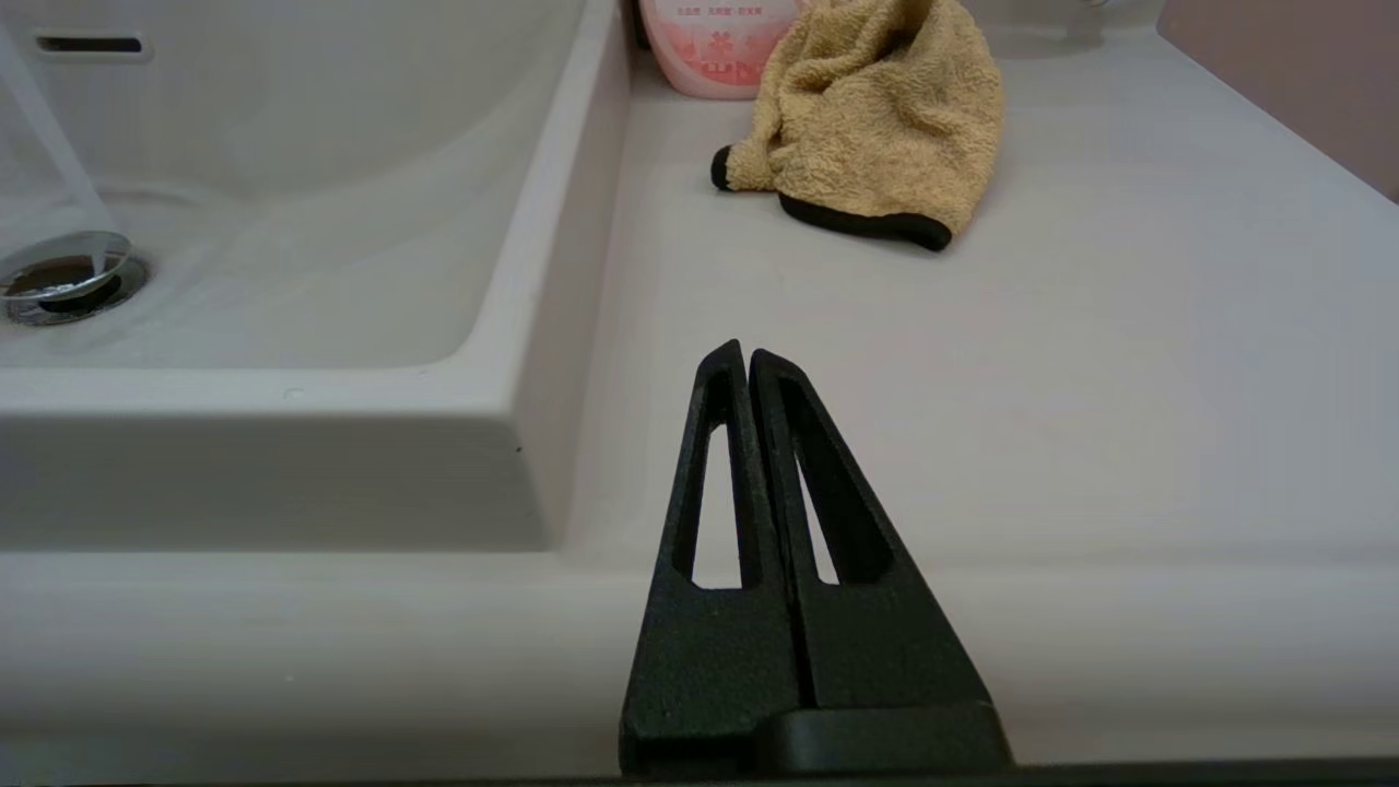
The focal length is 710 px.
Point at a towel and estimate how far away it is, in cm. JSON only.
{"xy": [871, 143], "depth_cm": 31.9}
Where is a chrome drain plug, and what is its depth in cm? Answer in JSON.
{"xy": [74, 274], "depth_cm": 37.6}
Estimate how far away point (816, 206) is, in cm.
31.3
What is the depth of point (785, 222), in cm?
31.9
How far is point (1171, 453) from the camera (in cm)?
22.6
